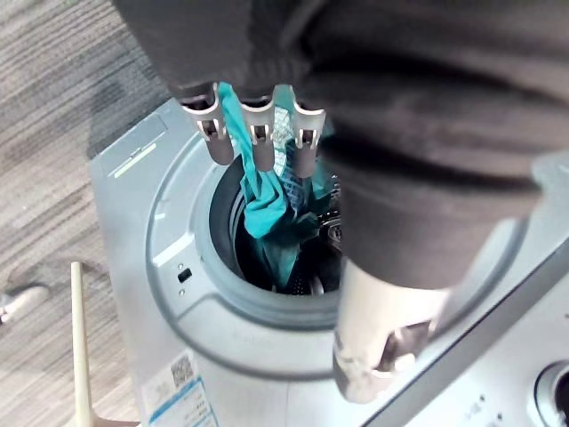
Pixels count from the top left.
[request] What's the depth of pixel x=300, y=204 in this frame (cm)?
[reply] 38.9 centimetres
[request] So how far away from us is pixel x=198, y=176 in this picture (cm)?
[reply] 38.9 centimetres
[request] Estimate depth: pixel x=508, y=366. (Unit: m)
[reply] 0.177 metres
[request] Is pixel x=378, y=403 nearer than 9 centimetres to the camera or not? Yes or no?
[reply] no
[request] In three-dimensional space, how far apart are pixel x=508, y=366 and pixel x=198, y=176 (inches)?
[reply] 15.2 inches
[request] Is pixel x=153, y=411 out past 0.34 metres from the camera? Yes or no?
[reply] no
